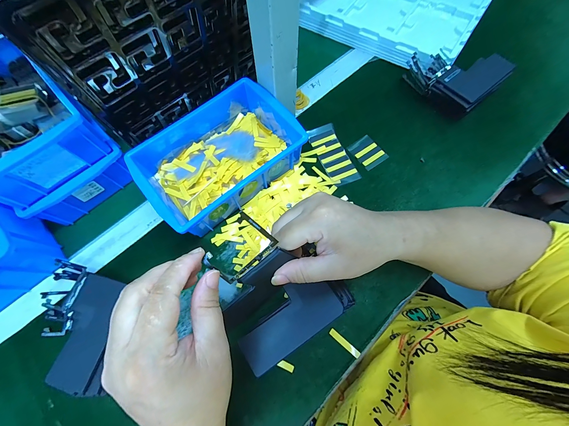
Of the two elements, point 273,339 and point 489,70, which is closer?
point 273,339

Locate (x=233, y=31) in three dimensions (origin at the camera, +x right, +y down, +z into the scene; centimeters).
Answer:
(-6.5, -23.3, 30.7)

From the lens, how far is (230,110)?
0.353 metres

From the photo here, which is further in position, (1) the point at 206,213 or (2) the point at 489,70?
(2) the point at 489,70

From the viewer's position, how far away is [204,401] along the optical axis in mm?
138

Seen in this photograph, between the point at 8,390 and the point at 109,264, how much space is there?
0.523ft

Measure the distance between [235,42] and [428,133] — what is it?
31.5cm

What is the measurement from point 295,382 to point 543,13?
0.781m

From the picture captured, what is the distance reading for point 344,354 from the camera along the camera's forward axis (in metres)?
0.268

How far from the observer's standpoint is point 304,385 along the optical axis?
26.1 cm

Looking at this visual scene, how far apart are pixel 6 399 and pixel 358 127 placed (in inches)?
22.29

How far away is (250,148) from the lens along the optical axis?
0.350 meters

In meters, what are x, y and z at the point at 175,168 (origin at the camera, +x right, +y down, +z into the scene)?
(-0.155, -0.064, 0.341)

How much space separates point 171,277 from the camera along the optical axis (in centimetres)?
14.8

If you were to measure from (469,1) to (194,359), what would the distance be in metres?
0.693

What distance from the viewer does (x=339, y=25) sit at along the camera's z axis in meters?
0.437

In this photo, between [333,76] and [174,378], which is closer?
[174,378]

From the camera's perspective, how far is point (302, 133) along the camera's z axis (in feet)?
0.991

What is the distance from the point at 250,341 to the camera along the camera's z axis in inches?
9.21

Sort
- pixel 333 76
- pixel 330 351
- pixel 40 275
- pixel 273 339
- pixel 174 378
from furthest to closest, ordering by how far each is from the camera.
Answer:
pixel 333 76 > pixel 40 275 > pixel 330 351 > pixel 273 339 > pixel 174 378

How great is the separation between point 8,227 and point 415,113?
0.568 m

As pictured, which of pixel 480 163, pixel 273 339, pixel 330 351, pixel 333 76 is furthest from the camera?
pixel 333 76

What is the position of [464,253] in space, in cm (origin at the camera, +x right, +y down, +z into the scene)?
(16.7, 3.7, 22.1)
